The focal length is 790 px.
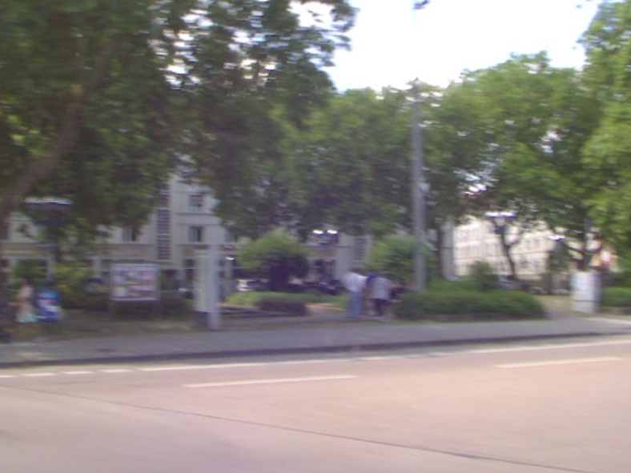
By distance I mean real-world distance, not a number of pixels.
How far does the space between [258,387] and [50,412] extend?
10.3 ft

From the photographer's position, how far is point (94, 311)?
101 feet

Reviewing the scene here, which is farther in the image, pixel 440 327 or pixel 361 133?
pixel 361 133

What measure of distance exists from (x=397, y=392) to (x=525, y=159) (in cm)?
4942

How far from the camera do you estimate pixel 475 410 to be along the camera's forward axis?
889 cm

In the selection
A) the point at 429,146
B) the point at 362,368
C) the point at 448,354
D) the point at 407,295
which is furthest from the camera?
the point at 429,146

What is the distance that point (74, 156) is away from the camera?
3110 cm

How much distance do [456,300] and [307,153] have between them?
1054 inches

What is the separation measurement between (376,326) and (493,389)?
1266cm

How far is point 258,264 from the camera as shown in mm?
41885

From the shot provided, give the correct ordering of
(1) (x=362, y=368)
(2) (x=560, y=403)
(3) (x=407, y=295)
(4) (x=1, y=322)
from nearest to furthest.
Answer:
(2) (x=560, y=403), (1) (x=362, y=368), (4) (x=1, y=322), (3) (x=407, y=295)

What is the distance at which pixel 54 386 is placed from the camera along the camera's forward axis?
11.4 metres

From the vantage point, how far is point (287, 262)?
41.8m

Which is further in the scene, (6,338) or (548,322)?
(548,322)

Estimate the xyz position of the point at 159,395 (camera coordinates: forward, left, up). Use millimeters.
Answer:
(10367, 2074, -2038)

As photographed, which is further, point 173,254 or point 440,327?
point 173,254

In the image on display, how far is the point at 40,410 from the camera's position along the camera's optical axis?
9065 mm

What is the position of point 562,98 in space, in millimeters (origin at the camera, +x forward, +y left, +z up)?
(56851, -17623, 9498)

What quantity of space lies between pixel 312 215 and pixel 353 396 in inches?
1704

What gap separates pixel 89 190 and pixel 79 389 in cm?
2046

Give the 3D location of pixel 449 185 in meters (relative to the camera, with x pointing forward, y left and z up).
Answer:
(68.94, -11.66, 4.27)

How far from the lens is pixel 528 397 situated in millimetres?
10036

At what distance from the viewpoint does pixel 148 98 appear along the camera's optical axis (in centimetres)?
2616
